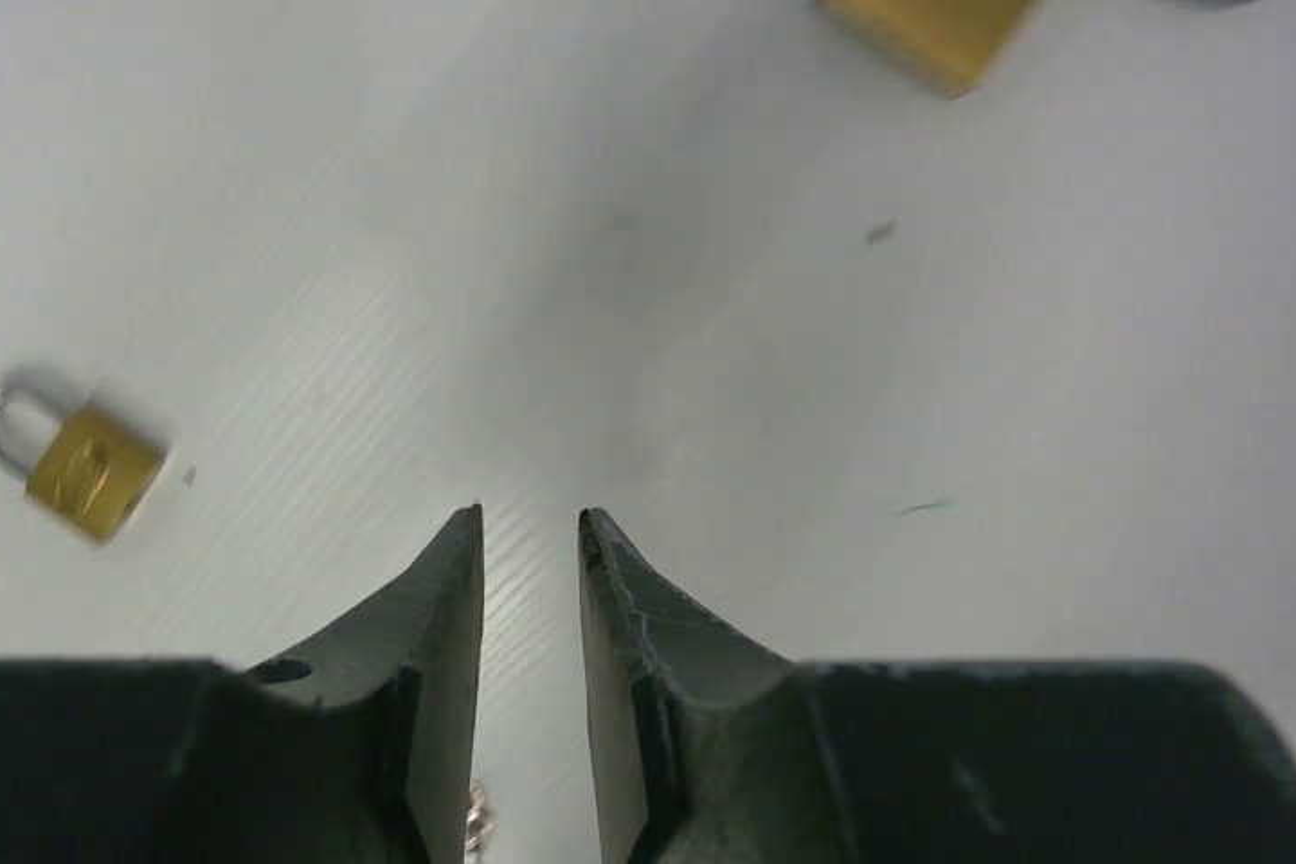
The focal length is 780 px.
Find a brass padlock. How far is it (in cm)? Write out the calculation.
Pixel: (94, 472)
Edge pixels: (31, 495), (91, 406)
Size in pixels = sqrt((91 - 31)**2 + (495 - 406)**2) = 107 px
Actual size ~ 3.6 cm
Depth = focal length * actual size / size in pixels = 780 * 3.6 / 107 = 26.2 cm
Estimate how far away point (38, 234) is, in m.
0.248
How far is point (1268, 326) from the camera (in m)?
0.239
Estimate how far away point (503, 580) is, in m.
0.266
